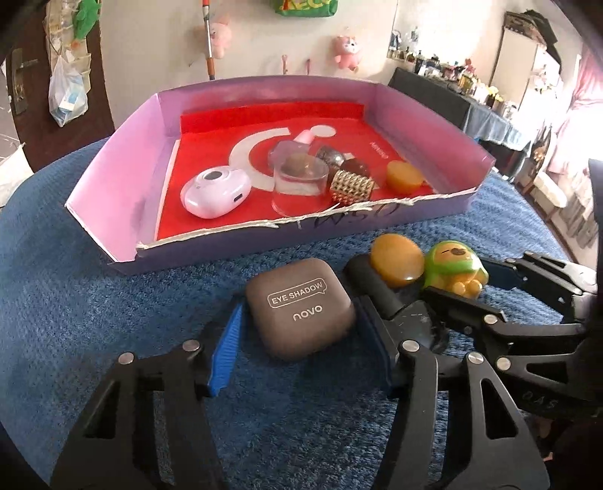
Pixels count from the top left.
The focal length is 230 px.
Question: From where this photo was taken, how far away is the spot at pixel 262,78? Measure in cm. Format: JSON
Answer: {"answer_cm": 23.4}

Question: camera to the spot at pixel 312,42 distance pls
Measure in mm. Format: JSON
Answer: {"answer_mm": 952}

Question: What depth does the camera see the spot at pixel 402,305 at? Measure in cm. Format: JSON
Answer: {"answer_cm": 11.4}

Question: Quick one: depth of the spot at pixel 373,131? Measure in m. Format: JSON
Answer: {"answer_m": 0.281}

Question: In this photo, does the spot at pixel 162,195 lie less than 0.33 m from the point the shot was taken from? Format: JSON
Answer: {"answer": true}

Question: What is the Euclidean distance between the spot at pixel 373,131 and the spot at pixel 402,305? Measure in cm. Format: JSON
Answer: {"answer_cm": 25.2}

